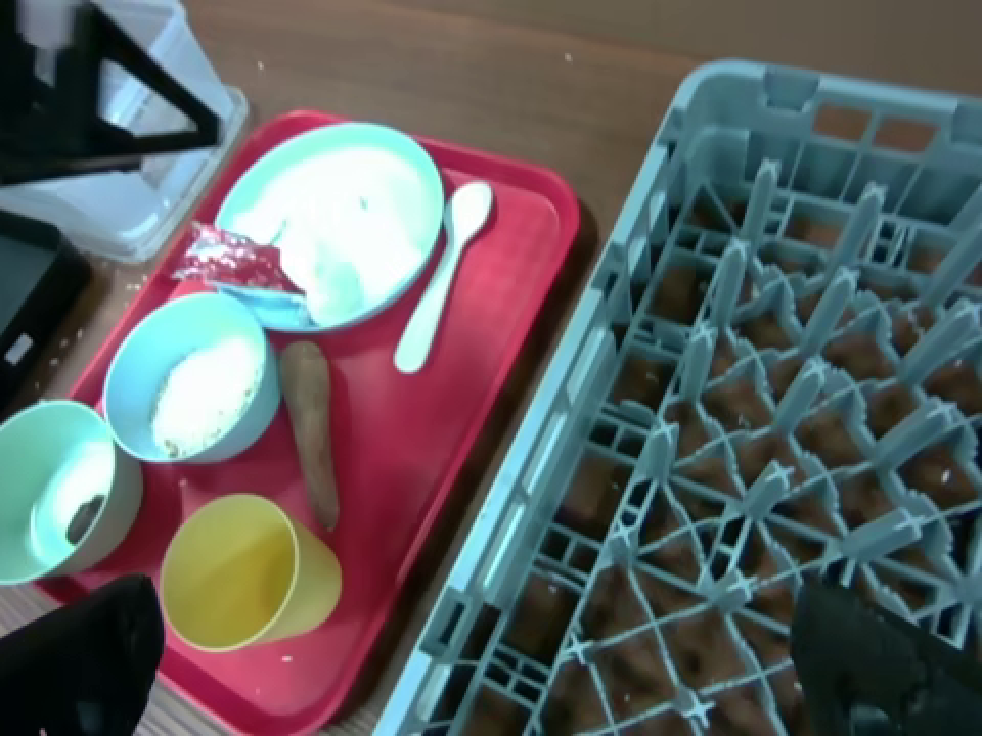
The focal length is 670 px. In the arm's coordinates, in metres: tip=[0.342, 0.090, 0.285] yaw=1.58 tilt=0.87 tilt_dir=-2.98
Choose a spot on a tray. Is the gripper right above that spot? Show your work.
Tray: pixel (271, 687)
Where the gripper would land: (572, 654)
Error right in the picture ≈ -0.176 m
Error up in the picture ≈ -0.018 m
Picture right, in the arm's axes = (cos(yaw), sin(yaw)) = (cos(1.58), sin(1.58)) = (-0.009, 1.000)
Picture up, in the arm's axes = (-sin(yaw), cos(yaw)) = (-1.000, -0.009)
Move = error right × picture right + error up × picture up = -0.176 × (-0.009, 1.000) + (-0.018) × (-1.000, -0.009) = (0.020, -0.176) m
Goal = tip + move = (0.342, 0.090) + (0.020, -0.176) = (0.362, -0.086) m
Distance to move = √(0.020² + (-0.176)²) = 0.177 m
Lined up (within 0.02 m)? 0.177 ≥ 0.02, so no
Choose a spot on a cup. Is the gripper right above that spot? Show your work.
Cup: pixel (248, 571)
Where the gripper would land: (572, 654)
Error right in the picture ≈ -0.186 m
Error up in the picture ≈ 0.045 m
Picture right, in the arm's axes = (cos(yaw), sin(yaw)) = (cos(1.58), sin(1.58)) = (-0.009, 1.000)
Picture up, in the arm's axes = (-sin(yaw), cos(yaw)) = (-1.000, -0.009)
Move = error right × picture right + error up × picture up = -0.186 × (-0.009, 1.000) + 0.045 × (-1.000, -0.009) = (-0.043, -0.186) m
Goal = tip + move = (0.342, 0.090) + (-0.043, -0.186) = (0.299, -0.096) m
Distance to move = √((-0.043)² + (-0.186)²) = 0.191 m
Lined up (within 0.02 m)? 0.191 ≥ 0.02, so no
